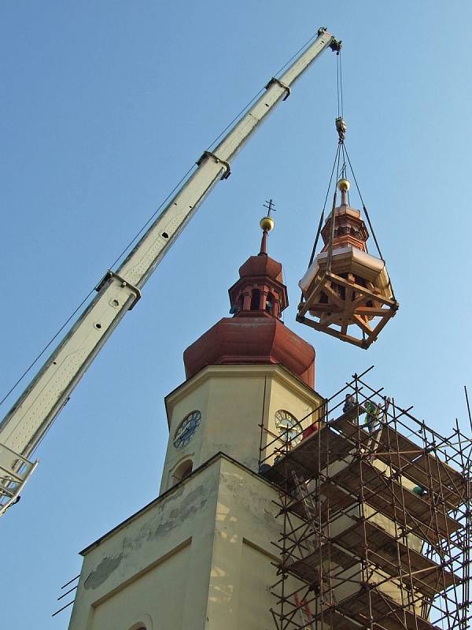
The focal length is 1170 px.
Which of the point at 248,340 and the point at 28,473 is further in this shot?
the point at 248,340

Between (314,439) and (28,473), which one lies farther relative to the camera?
(314,439)

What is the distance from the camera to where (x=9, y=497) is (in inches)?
592

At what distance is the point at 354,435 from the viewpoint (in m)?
23.2

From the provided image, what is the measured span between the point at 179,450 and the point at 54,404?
10573 millimetres

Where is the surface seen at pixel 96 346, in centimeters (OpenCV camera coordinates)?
(-205, 47, 1717)

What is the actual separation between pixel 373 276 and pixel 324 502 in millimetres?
4632

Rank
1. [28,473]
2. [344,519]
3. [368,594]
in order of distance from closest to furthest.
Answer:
[28,473]
[368,594]
[344,519]

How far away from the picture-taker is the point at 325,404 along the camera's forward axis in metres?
24.1

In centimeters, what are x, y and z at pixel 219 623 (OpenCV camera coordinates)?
(-30, 539, 2048)

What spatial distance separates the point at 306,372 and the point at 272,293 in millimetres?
3928

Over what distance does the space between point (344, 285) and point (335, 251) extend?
0.89 metres

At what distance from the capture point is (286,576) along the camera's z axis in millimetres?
21859

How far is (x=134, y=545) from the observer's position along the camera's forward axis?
78.9ft

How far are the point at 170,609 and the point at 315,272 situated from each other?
7.15 m

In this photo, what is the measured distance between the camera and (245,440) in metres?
25.5

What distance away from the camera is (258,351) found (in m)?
28.1

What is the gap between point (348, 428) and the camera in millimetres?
23203

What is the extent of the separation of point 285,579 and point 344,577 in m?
1.82

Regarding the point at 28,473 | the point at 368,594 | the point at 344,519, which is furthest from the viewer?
the point at 344,519

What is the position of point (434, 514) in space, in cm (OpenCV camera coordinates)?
(383, 384, 2255)

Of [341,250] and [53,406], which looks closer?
[53,406]

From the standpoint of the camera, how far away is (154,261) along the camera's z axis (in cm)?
1889
